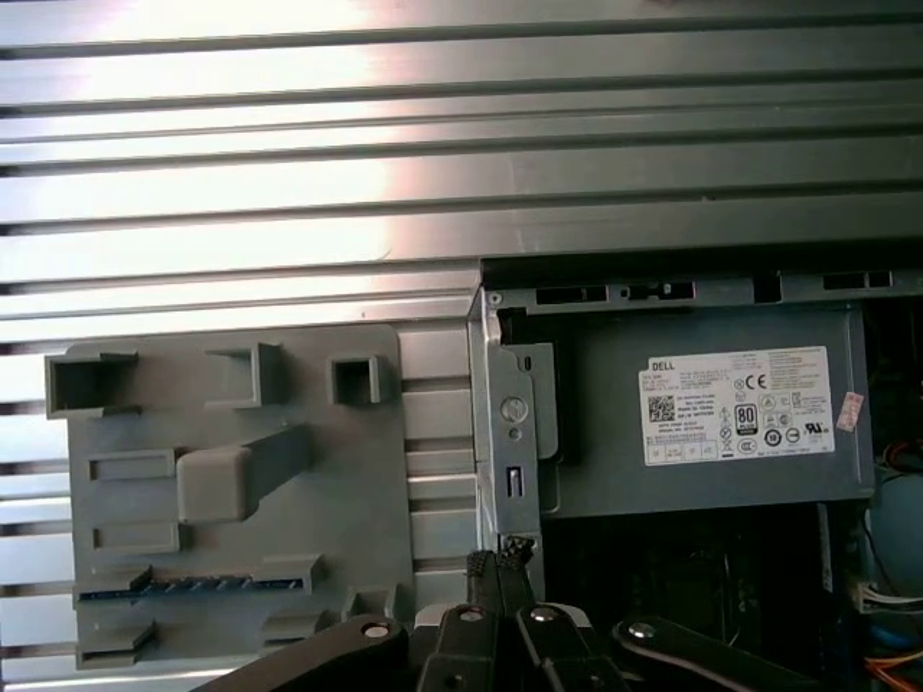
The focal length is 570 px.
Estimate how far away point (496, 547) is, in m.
0.209
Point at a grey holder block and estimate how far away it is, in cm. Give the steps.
Location: (81, 382)
Endpoints: (47, 387), (125, 384)
Apparent size = √((125 − 47)² + (387 − 384)²) = 78 px
True size ≈ 4.5 cm
Depth = focal length × true size ÷ apparent size = 570 × 4.5 ÷ 78 = 32.9 cm
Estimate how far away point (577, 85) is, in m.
0.391
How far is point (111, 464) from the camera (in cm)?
35.9
